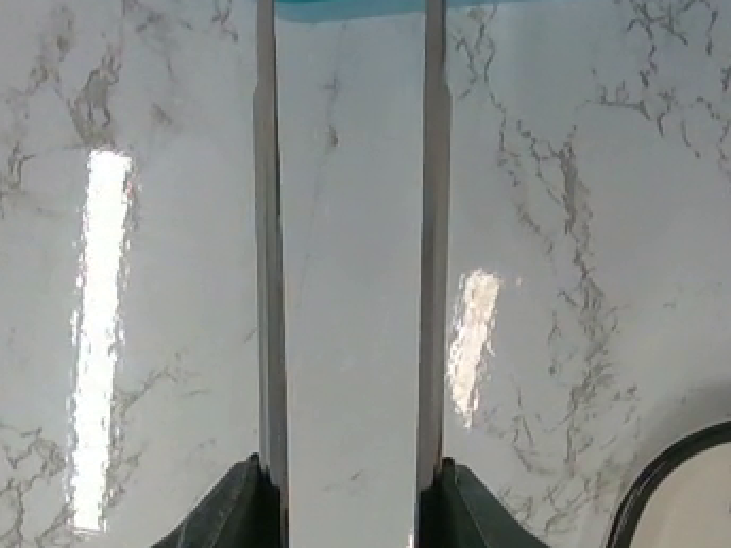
- What depth does the camera see the surface at [96, 134] at? I need it in m. Number only.
= 0.264
- From the camera, how far is the surface at [26, 512]? I need it in m. Number only.
= 0.288
- What's the z-distance of the surface at [625, 15] from the camera? I need it in m. Number only.
= 0.257
- I need to know: is the surface at [681, 94] over 0.1 metres from the camera?
= yes
